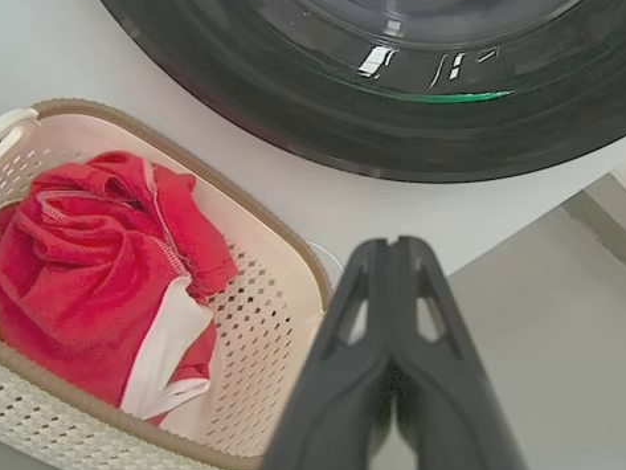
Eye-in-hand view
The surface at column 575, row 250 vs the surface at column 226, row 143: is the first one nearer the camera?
no
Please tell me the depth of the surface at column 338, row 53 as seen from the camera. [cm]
roughly 48.6 centimeters
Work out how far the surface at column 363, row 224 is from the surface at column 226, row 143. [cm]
roughly 13.9 centimeters
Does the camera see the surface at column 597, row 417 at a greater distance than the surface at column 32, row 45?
yes
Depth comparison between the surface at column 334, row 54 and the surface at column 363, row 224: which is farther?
the surface at column 363, row 224
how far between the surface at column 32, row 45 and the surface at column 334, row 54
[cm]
roughly 24.5 centimeters
